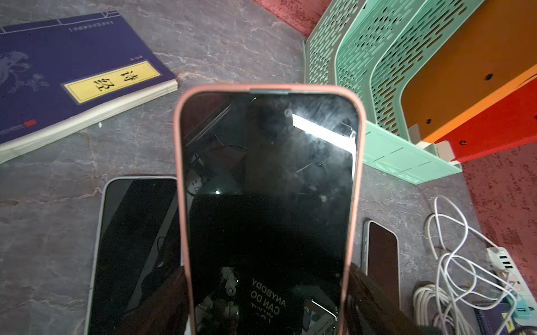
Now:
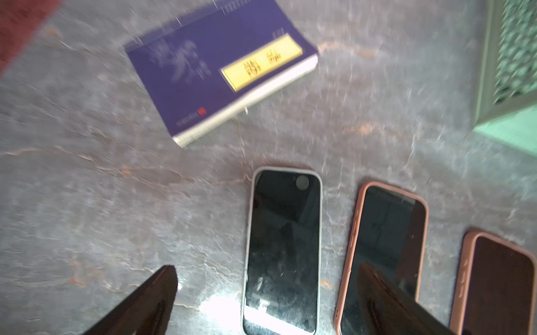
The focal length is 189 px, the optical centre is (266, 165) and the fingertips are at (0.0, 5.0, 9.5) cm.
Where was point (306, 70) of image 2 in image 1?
[167, 90]
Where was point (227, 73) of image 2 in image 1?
[72, 87]
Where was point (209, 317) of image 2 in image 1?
out of view
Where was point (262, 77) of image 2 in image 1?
[115, 92]
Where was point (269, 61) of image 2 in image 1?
[124, 80]
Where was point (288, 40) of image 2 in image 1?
[146, 65]
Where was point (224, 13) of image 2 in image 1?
[71, 30]
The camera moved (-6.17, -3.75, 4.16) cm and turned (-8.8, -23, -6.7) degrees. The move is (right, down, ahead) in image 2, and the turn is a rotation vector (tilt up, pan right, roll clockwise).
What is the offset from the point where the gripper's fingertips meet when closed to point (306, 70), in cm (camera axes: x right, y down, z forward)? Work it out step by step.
Match in image 1: (167, 90)
Lens distortion: small
Without the rotation = (167, 90) rotated by (8.8, 23, 6.7) degrees = (257, 58)
Shift in x = 257 - 306 = -49 px
Pixels from centre = 257 - 266 = -9 px
Depth = (focal length * move right - pixels from centre * move ahead) / shift = (189 * (-6.17) - (-9) * 4.16) / (-49) = (-1166.13 - (-37.44)) / (-49) = -1128.69 / (-49) = 23.0 cm
Right of the camera ≈ 4.9 cm
Down from the camera ≈ -11.0 cm
Offset = (right, down, depth) - fingertips = (4.9, -11.0, 23.0) - (0.0, 5.0, 9.5) = (4.9, -16.0, 13.5) cm
Is that point where the fingertips would close? no
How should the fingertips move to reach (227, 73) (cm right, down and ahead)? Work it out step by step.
Match in image 1: (72, 87)
Lens distortion: small
Without the rotation = (72, 87) rotated by (8.8, 23, 6.7) degrees = (188, 61)
Shift in x = 188 - 227 = -39 px
Pixels from centre = 188 - 266 = -78 px
Depth = (focal length * move right - pixels from centre * move ahead) / shift = (189 * (-6.17) - (-78) * 4.16) / (-39) = (-1166.13 - (-324.48)) / (-39) = -841.65 / (-39) = 21.6 cm
Right of the camera ≈ -4.5 cm
Down from the camera ≈ -10.0 cm
Offset = (right, down, depth) - fingertips = (-4.5, -10.0, 21.6) - (0.0, 5.0, 9.5) = (-4.5, -15.0, 12.1) cm
Is that point where the fingertips would close? no
